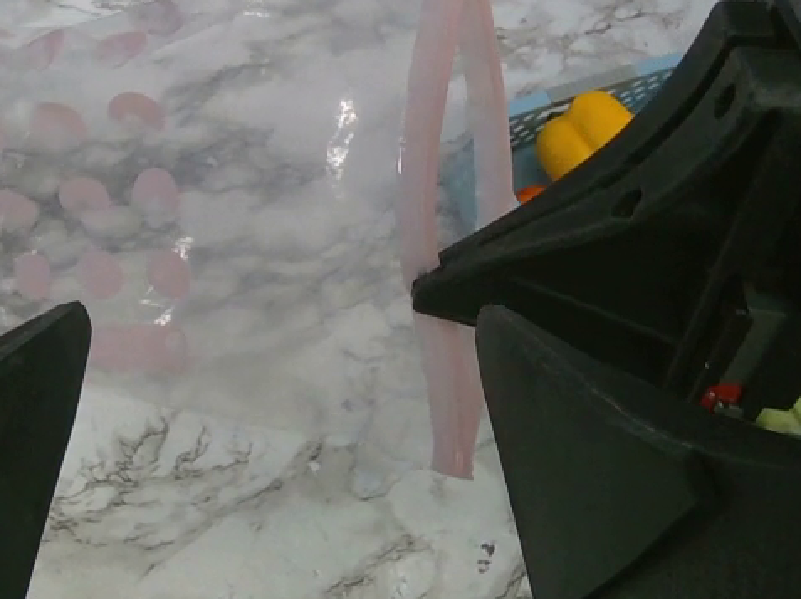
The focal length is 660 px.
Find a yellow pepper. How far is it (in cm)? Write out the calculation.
Pixel: (595, 118)
Edges: (540, 164), (615, 99)
Apparent size = √((615 - 540)² + (164 - 99)²) = 99 px
Actual size ≈ 6.5 cm
Depth = focal length · actual size / apparent size = 660 · 6.5 / 99 = 43.3 cm
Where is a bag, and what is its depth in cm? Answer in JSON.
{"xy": [202, 165], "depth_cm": 47.6}
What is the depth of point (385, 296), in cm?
47.8
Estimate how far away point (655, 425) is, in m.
0.08
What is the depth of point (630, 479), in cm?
7.9
